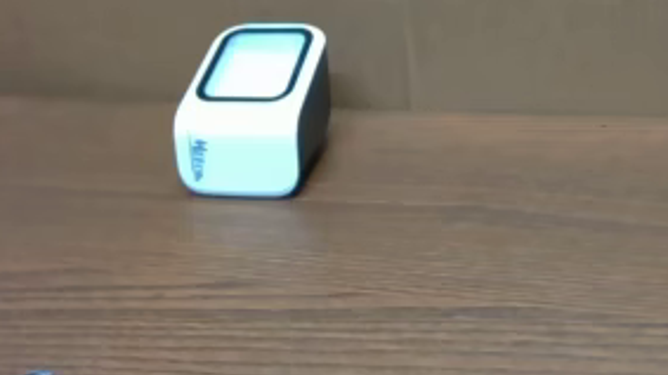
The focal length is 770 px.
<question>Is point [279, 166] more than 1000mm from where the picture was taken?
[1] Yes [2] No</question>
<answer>[2] No</answer>
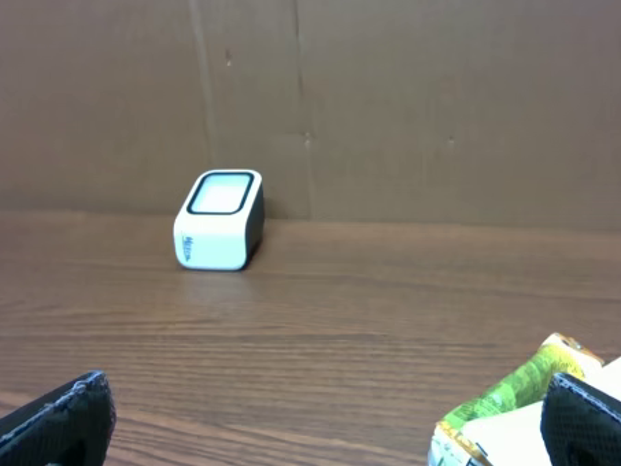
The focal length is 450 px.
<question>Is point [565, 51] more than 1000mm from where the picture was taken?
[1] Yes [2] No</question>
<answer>[2] No</answer>
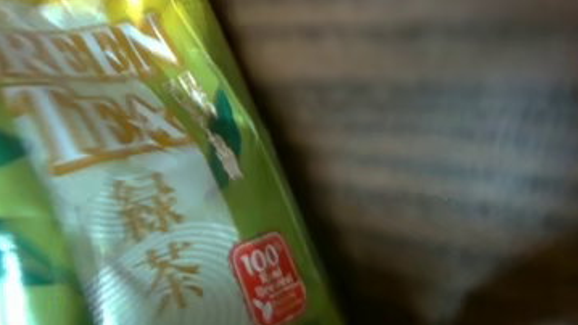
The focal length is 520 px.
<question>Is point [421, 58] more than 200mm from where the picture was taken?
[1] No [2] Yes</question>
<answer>[1] No</answer>
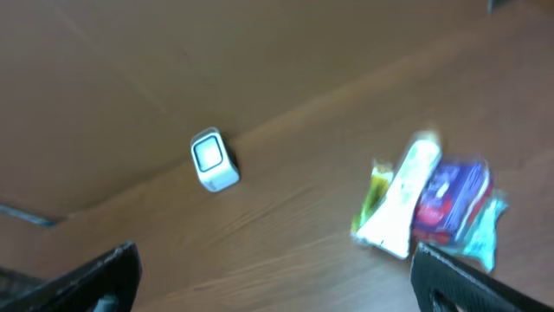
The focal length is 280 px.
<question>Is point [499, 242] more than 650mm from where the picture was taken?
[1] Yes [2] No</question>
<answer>[2] No</answer>
